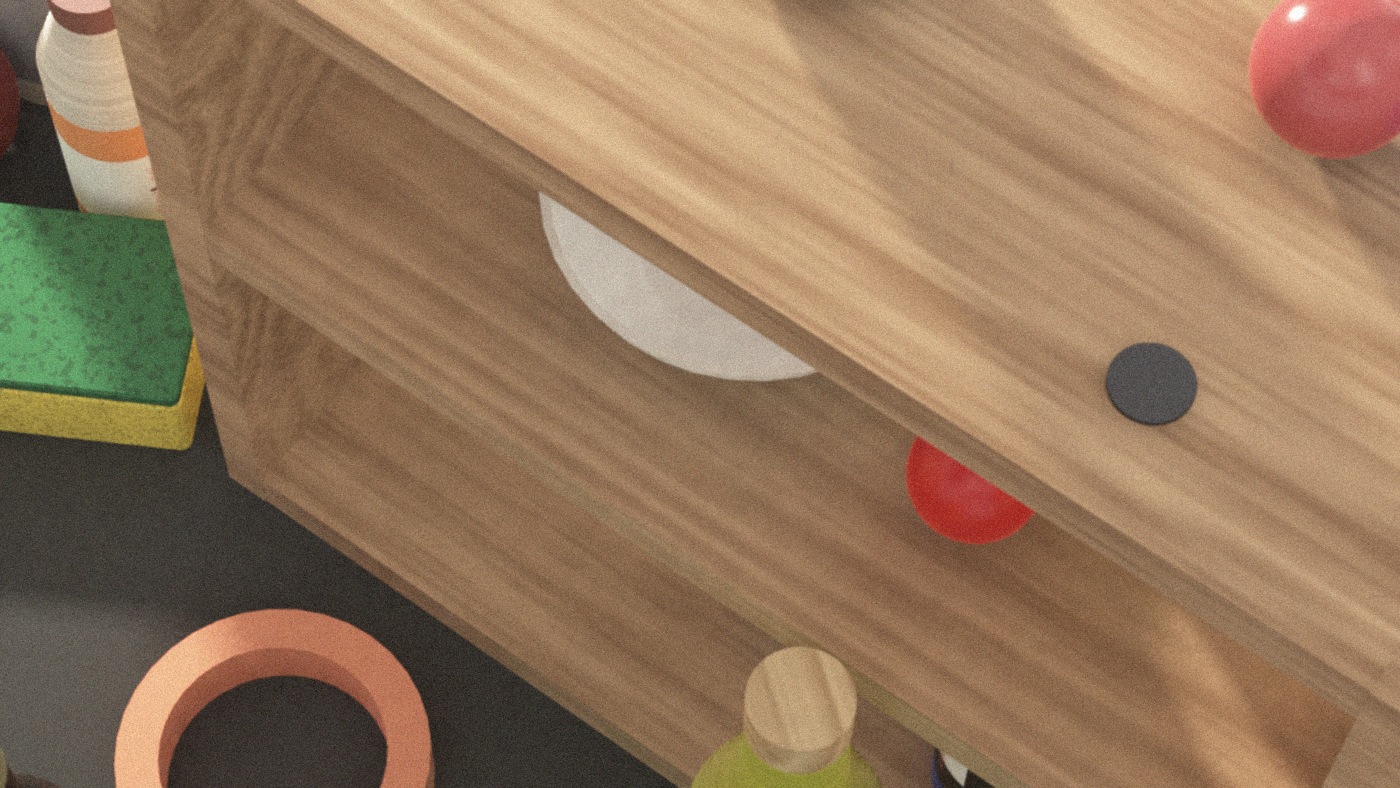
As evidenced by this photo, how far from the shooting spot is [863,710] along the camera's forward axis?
1118 mm

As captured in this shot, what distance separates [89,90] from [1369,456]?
510 mm

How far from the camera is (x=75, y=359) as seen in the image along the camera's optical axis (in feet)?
3.77

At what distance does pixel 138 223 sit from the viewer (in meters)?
1.17

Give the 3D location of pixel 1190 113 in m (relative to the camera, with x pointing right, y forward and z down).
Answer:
(0.122, 0.824, -0.069)

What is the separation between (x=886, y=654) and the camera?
94.2 centimetres

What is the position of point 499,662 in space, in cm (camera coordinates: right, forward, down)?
(-6.9, 114.3, 9.2)

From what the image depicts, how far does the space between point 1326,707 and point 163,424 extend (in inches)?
17.07

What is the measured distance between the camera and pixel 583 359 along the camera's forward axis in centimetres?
98.4

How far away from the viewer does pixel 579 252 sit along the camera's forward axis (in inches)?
38.32

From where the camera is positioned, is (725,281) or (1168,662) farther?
(1168,662)

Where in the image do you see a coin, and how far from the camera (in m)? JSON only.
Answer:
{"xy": [1151, 384], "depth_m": 0.786}

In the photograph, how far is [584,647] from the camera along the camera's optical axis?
1.13 m

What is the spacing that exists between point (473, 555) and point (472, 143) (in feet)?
1.09

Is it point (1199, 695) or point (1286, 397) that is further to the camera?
point (1199, 695)

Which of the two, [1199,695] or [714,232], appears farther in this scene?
[1199,695]

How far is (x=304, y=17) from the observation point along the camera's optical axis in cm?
84.0

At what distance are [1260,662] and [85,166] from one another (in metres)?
0.46
